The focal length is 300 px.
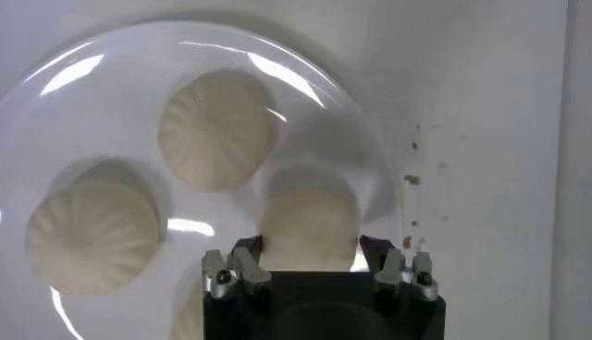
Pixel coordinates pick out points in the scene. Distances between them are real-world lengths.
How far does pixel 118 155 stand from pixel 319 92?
15.9 centimetres

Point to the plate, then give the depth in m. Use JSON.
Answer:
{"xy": [56, 111], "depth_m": 0.209}

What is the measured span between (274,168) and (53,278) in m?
0.175

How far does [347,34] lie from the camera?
0.830ft

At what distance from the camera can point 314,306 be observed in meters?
0.136

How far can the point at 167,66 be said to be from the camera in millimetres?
219

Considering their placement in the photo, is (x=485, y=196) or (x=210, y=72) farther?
(x=485, y=196)

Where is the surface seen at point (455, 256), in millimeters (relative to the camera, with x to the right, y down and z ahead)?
(140, 76, 270)

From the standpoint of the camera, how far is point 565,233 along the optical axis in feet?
0.935

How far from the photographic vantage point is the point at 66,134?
214 mm

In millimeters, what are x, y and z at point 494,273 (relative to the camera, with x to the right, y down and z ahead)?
(179, 94, 275)

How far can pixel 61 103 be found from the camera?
0.209 metres

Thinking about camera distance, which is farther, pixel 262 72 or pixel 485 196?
pixel 485 196

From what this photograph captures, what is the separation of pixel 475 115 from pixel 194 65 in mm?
243

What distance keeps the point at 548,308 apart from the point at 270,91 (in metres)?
0.325

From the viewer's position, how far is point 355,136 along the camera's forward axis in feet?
0.803

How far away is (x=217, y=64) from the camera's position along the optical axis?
22.3 centimetres
